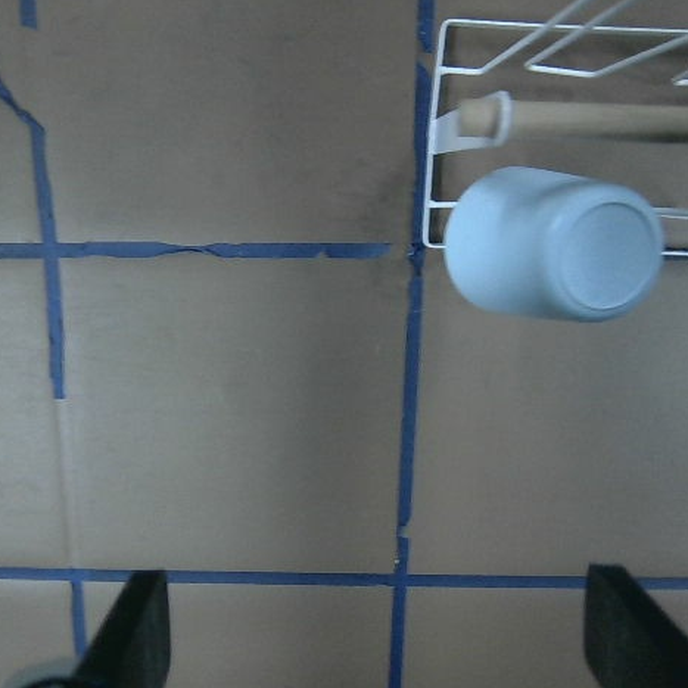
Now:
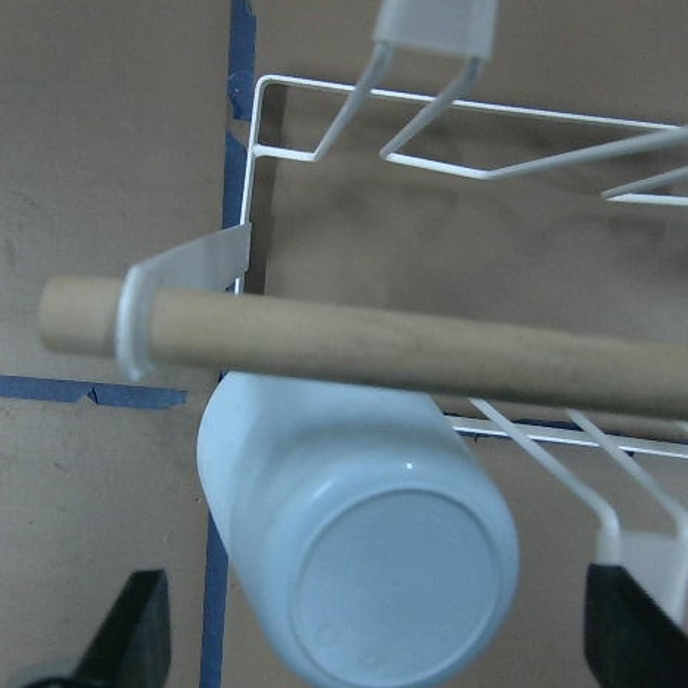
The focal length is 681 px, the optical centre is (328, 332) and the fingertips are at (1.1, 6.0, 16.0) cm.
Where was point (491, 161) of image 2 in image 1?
[594, 65]
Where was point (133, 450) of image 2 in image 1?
[354, 287]
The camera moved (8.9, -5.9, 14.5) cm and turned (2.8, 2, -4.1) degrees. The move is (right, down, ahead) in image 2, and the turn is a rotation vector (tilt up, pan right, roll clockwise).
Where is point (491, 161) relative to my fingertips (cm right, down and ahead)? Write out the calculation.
Match in image 1: (594, 65)
Lens distortion: small
With the camera's turn undone = (594, 65) rotated by (-2.8, -2, 4.1) degrees = (579, 124)
Shift in x = 579 - 491 = 88 px
Pixels from centre = 579 - 328 = 251 px
Depth = (focal length * move right - pixels from centre * move ahead) / shift = (681 * 8.9 - 251 * 14.5) / 88 = (6060.9 - 3639.5) / 88 = 2421.4 / 88 = 27.5 cm
Right of the camera = (x - centre x) * depth / focal length = (491 - 328) * 27.5 / 681 = 6.6 cm
Down from the camera = (y - centre y) * depth / focal length = (161 - 332) * 27.5 / 681 = -6.9 cm
From the fingertips = (right, down, depth) - fingertips = (6.6, -6.9, 27.5) - (1.1, 6.0, 16.0) = (5.5, -12.9, 11.5) cm
If I closed now, would that point be between the fingertips? no
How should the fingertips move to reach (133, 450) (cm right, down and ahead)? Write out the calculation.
Match in image 1: (354, 287)
Lens distortion: small
With the camera's turn undone = (354, 287) rotated by (-2.8, -2, 4.1) degrees = (332, 321)
Shift in x = 332 - 133 = 199 px
Pixels from centre = 332 - 328 = 4 px
Depth = (focal length * move right - pixels from centre * move ahead) / shift = (681 * 8.9 - 4 * 14.5) / 199 = (6060.9 - 58) / 199 = 6002.9 / 199 = 30.2 cm
Right of the camera = (x - centre x) * depth / focal length = (133 - 328) * 30.2 / 681 = -8.6 cm
Down from the camera = (y - centre y) * depth / focal length = (450 - 332) * 30.2 / 681 = 5.2 cm
From the fingertips = (right, down, depth) - fingertips = (-8.6, 5.2, 30.2) - (1.1, 6.0, 16.0) = (-9.7, -0.8, 14.2) cm
If I closed now, would that point be between the fingertips? no
